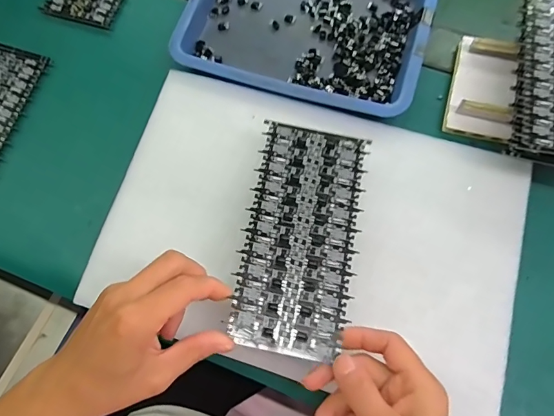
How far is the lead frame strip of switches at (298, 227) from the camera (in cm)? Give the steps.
Opposite edges: (319, 132), (280, 354)
True size ≈ 15.8 cm
Apparent size = sqrt((319 - 280)^2 + (354 - 132)^2) = 225 px
Focal length ≈ 420 px
Distance from the camera = focal length * true size / apparent size = 420 * 15.8 / 225 = 29.5 cm
